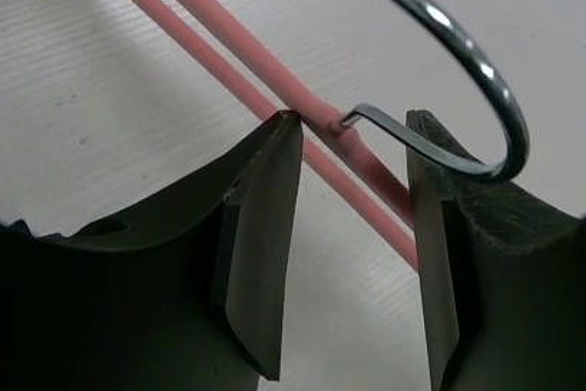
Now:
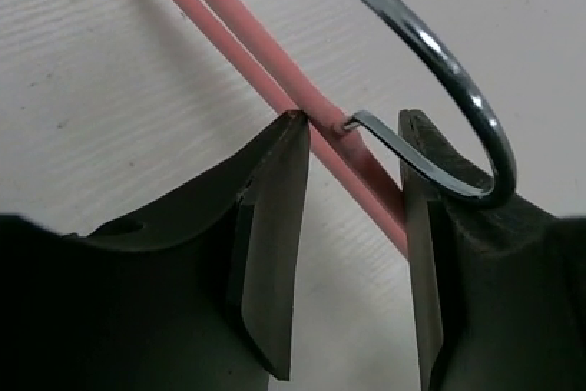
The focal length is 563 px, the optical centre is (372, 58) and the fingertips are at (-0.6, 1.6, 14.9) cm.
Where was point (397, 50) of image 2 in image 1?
[394, 72]
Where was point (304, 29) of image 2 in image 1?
[305, 54]
